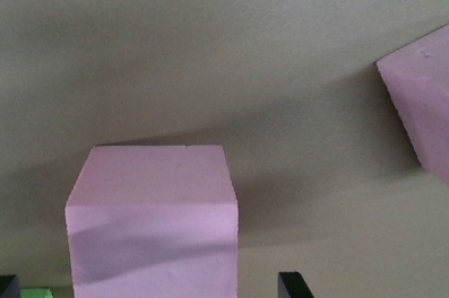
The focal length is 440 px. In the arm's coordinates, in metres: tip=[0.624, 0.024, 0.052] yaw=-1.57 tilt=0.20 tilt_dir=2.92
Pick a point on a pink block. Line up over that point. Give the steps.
Pink block: at (153, 237)
Spot straight below the gripper: (150, 279)
Gap right in the image: about 0.001 m
Gap up in the image: about 0.018 m
Image right, in the arm's axes = (cos(yaw), sin(yaw)) = (cos(-1.57), sin(-1.57)) = (0.001, -1.000)
Image up, in the arm's axes = (-sin(yaw), cos(yaw)) = (1.000, 0.001)
Move = gap right * image right + gap up * image up = 0.001 * (0.001, -1.000) + 0.018 * (1.000, 0.001) = (0.018, -0.001) m
Goal = tip + move = (0.624, 0.024) + (0.018, -0.001) = (0.642, 0.023) m
Distance to move = sqrt(0.018^2 + (-0.001)^2) = 0.018 m
Already lined up (within 0.02 m)? 0.018 < 0.02, so yes
